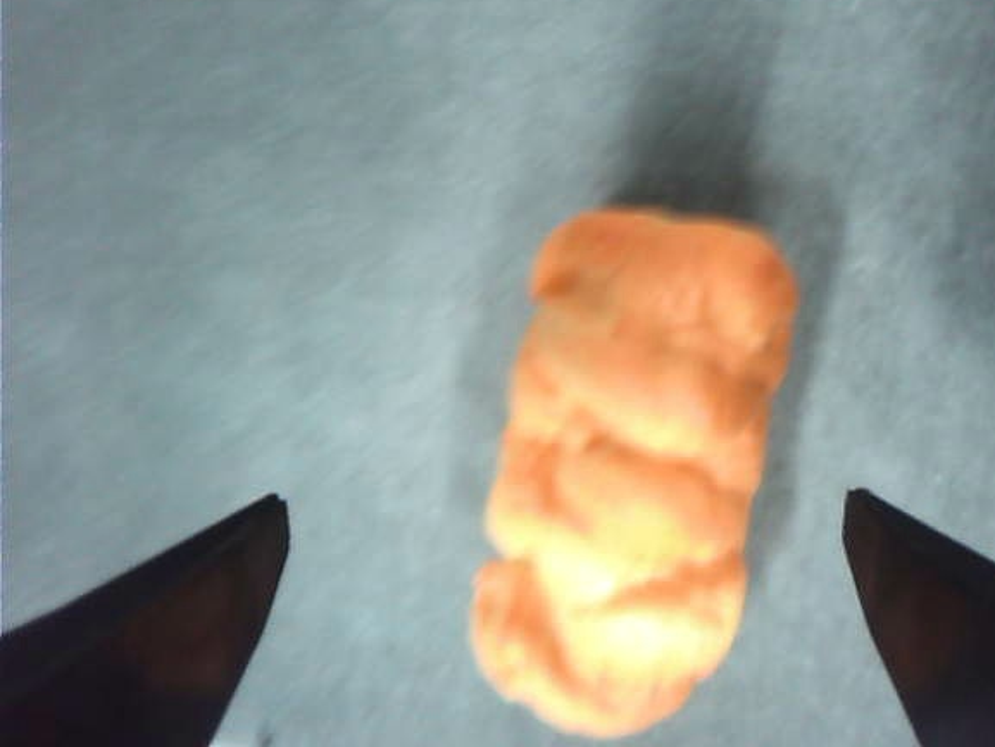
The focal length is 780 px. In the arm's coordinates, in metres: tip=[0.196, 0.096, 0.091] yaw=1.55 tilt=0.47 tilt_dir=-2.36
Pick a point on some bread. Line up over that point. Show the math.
Bread: pixel (630, 471)
Spot straight below the gripper: (629, 470)
Gap right in the picture ~ 0.000 m
Gap up in the picture ~ -0.001 m
Picture right, in the arm's axes = (cos(yaw), sin(yaw)) = (cos(1.55), sin(1.55)) = (0.021, 1.000)
Picture up, in the arm's axes = (-sin(yaw), cos(yaw)) = (-1.000, 0.021)
Move = gap right * picture right + gap up * picture up = 0.000 * (0.021, 1.000) + (-0.001) * (-1.000, 0.021) = (0.001, 0.000) m
Goal = tip + move = (0.196, 0.096) + (0.001, 0.000) = (0.197, 0.096) m
Length of the move = sqrt(0.001**2 + 0.000**2) = 0.001 m
Lined up before the move (within 0.02 m)? 0.001 < 0.02, so yes
